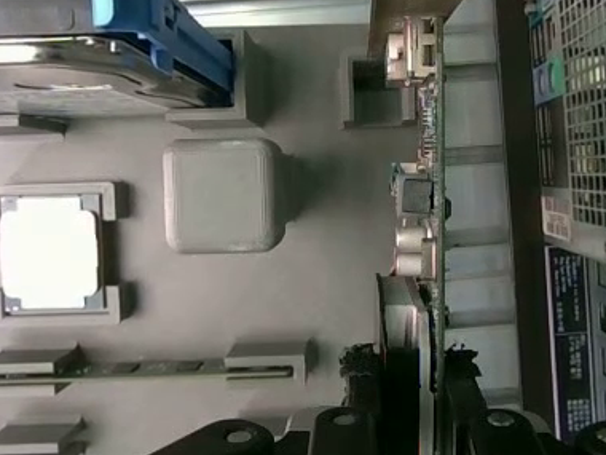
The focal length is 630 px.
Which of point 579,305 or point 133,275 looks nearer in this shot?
point 579,305

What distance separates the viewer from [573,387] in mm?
281

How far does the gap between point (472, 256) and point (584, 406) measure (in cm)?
8.5

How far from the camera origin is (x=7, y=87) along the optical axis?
19.1 cm

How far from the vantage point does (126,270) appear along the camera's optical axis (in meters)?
0.31

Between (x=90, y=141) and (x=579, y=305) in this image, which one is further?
(x=90, y=141)

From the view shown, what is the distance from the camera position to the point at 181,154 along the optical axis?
0.525 feet

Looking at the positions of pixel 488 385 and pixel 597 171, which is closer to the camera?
pixel 597 171

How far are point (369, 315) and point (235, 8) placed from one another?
0.523 feet

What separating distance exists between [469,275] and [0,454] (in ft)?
0.74

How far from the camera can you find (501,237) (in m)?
0.29

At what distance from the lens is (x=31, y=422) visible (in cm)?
31.8

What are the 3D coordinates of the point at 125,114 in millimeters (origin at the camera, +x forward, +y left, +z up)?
(291, 80, 52)

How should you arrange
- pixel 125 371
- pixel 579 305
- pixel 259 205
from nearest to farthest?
1. pixel 259 205
2. pixel 579 305
3. pixel 125 371

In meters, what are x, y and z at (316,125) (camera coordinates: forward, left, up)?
(0.294, -0.007, 0.048)

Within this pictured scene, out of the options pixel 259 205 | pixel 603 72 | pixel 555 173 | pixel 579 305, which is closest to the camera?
pixel 259 205

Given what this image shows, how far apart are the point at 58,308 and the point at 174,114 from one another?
108mm

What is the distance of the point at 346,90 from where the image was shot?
0.25m

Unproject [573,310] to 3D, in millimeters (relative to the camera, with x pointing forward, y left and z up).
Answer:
(277, -123, -38)

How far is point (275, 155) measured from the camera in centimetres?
16.3

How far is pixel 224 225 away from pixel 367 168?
0.477 ft

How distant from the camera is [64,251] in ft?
0.96

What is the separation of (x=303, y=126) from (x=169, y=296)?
10.2 centimetres
